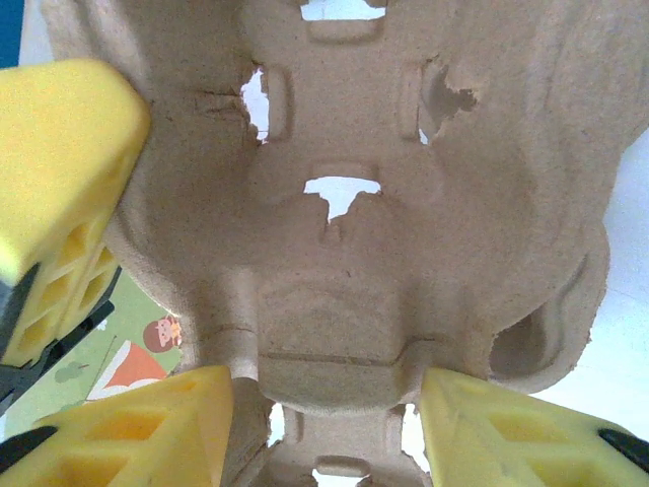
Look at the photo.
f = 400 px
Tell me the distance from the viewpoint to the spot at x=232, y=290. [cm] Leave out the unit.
8.9
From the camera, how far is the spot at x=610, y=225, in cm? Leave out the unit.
22.2
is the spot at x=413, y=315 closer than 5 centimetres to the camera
No
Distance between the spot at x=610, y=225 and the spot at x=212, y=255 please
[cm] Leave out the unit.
23.0
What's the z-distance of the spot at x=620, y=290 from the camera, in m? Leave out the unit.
0.221
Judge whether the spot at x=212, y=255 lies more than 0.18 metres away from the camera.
No
